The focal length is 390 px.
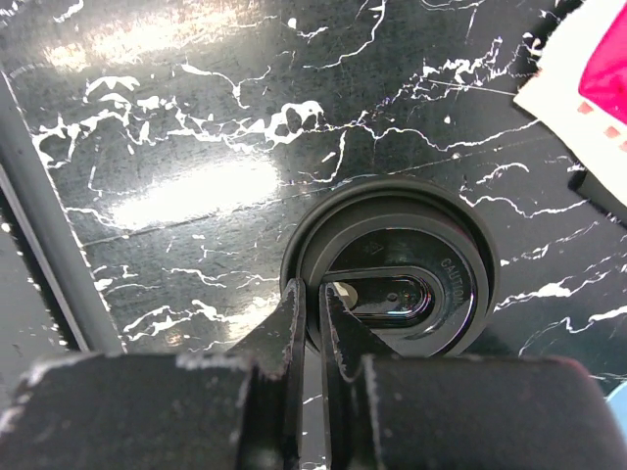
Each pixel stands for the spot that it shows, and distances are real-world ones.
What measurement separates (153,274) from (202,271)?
0.126ft

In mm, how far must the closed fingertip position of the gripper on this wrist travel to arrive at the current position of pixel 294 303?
31

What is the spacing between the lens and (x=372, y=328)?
0.489ft

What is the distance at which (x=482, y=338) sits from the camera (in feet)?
1.072

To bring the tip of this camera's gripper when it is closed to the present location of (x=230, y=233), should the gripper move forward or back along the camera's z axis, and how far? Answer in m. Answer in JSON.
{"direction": "forward", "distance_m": 0.143}

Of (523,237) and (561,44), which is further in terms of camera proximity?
(523,237)

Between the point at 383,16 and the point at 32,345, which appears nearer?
the point at 383,16

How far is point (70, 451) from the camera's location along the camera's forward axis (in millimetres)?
30

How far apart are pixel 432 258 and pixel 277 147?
0.168 m

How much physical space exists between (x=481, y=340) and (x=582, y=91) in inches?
7.95

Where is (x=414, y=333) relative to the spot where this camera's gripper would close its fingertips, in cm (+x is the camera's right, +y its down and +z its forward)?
(4.0, 1.7, 0.0)

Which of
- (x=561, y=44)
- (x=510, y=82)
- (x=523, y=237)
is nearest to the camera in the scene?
(x=561, y=44)

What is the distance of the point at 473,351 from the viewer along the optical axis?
13.00 inches

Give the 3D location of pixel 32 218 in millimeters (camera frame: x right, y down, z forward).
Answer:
(-215, -15, 287)

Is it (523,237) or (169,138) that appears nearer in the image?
(169,138)

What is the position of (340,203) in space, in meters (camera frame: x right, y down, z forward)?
(0.009, -0.014, 0.145)

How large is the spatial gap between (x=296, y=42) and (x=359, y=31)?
0.140 feet

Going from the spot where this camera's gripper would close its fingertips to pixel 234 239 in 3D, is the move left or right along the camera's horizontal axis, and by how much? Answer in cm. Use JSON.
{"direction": "left", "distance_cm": 6.1}

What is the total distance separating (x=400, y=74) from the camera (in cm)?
26.5

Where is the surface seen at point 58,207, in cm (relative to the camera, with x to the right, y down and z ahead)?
(-19.3, -2.4, 28.3)

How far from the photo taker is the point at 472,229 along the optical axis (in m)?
0.146

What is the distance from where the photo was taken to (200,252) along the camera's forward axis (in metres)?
0.295

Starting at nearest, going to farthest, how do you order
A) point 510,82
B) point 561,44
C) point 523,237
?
point 561,44
point 510,82
point 523,237

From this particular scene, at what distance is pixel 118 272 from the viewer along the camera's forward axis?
297 mm

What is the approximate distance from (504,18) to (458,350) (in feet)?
0.761

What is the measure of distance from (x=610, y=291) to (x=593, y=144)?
5.20 inches

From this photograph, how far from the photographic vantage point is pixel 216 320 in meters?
0.312
